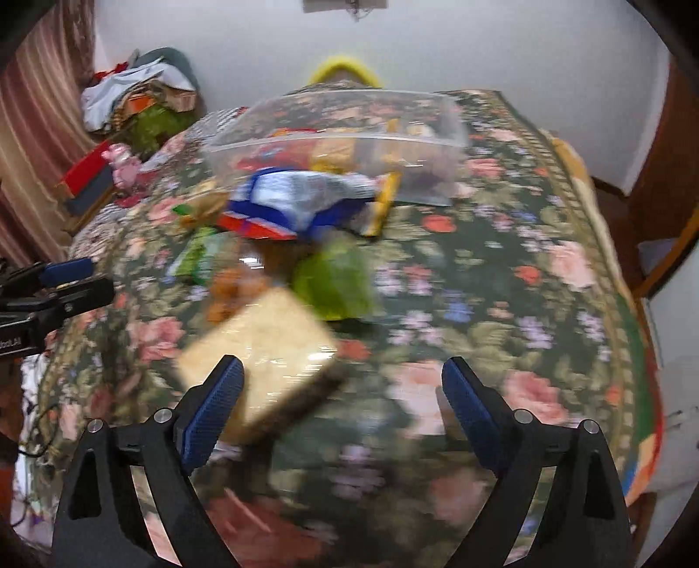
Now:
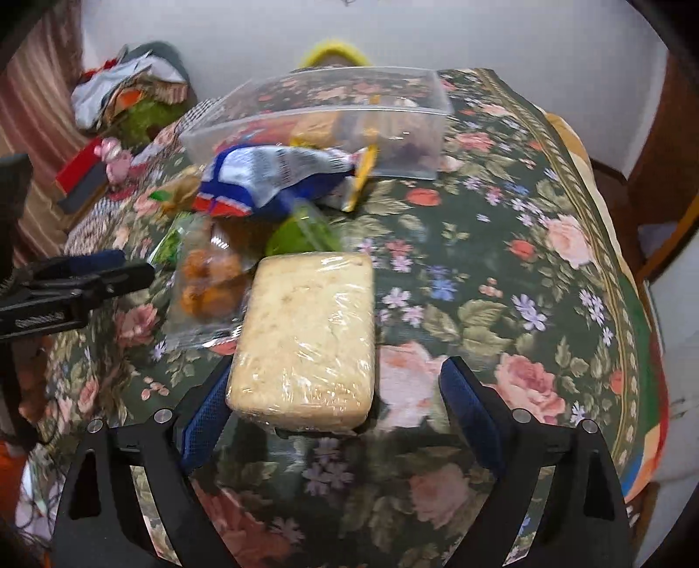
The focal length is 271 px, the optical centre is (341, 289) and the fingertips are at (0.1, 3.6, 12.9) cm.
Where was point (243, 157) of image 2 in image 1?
[279, 181]
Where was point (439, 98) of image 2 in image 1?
[452, 124]
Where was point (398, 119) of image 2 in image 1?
[417, 148]
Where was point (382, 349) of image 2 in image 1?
[402, 366]
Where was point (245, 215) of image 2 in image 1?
[283, 238]
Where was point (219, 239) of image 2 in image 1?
[254, 259]
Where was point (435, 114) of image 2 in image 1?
[451, 145]
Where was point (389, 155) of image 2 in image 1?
[406, 181]
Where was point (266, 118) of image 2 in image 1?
[288, 139]
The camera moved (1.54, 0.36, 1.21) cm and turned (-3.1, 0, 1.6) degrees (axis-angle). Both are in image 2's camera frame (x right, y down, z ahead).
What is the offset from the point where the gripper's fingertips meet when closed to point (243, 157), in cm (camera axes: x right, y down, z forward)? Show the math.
In image 1: (279, 181)
Lens distortion: too large to triangulate
Depth by eye ~ 12.6 cm
Right of the camera ~ -5.3 cm
Down from the camera ~ -7.1 cm
From the fingertips = (right, down, depth) - fingertips = (-5.3, -7.1, 12.6) - (0.1, 3.6, 12.9) = (-5.4, -10.7, -0.3) cm
Would closing now pinch that exact spot? no
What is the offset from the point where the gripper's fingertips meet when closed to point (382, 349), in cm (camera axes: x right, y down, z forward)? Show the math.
In image 1: (402, 366)
Lens distortion: too large to triangulate
Depth by eye ~ 13.5 cm
Right of the camera = (x - centre x) * depth / focal length = (382 - 341) * 13.5 / 271 = 2.0 cm
Down from the camera = (y - centre y) * depth / focal length = (349 - 289) * 13.5 / 271 = 3.0 cm
From the fingertips = (right, down, depth) - fingertips = (2.0, 3.0, 13.5) - (0.1, 3.6, 12.9) = (1.9, -0.6, 0.6) cm
Would closing now pinch that exact spot? maybe
